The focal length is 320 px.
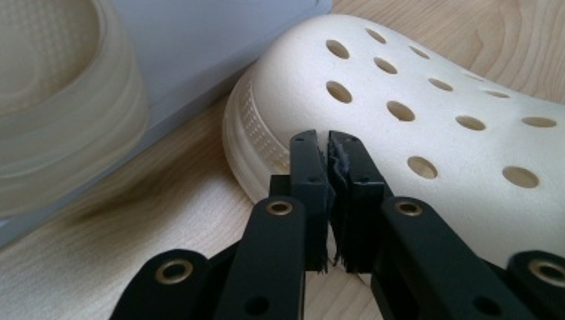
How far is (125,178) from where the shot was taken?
0.143 metres

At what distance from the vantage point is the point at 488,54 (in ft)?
0.819

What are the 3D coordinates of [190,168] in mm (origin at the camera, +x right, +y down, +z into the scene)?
(-43, 4, 152)

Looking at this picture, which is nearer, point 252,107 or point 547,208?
point 547,208

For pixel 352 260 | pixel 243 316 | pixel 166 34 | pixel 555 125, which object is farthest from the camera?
pixel 166 34

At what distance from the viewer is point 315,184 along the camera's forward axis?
73 mm

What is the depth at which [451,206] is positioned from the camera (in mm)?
87

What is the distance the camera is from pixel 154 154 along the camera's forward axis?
0.495 feet

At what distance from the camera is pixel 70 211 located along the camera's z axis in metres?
0.132

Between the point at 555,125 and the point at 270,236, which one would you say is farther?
the point at 555,125

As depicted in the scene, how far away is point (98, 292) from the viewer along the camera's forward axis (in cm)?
12.3

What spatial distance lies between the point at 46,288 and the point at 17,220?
0.089ft

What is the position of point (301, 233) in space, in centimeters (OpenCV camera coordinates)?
(0.4, 1.4, 6.3)

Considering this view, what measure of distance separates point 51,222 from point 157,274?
0.323 feet

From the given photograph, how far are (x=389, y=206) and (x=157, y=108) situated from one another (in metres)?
0.120

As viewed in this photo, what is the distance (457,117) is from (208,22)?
14.1 cm

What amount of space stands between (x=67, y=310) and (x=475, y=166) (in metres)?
0.145

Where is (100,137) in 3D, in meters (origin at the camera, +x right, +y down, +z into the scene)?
(-0.058, -0.007, 0.104)

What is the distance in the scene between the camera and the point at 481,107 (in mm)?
112

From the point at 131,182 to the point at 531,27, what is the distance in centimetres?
35.3

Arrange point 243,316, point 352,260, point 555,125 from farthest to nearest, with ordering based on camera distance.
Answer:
point 555,125
point 352,260
point 243,316

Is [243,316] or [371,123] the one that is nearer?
[243,316]

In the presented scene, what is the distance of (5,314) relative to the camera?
4.48 inches
